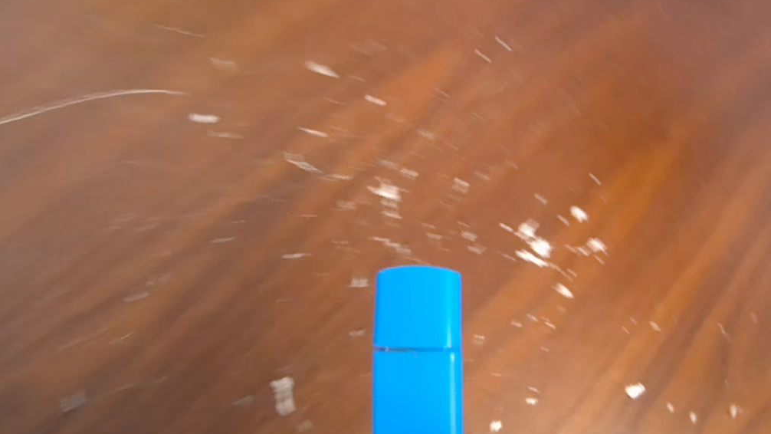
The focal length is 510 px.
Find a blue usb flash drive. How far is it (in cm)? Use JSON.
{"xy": [420, 294], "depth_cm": 9.6}
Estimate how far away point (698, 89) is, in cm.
26.0
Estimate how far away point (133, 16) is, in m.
0.25
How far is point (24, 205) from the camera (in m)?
0.22
